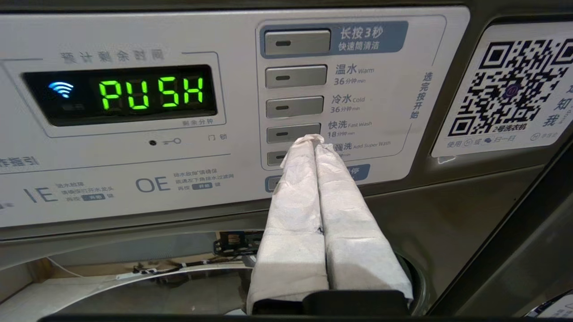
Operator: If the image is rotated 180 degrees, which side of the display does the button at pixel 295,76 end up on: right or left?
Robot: left
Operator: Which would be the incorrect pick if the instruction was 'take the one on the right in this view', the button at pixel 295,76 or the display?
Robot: the display
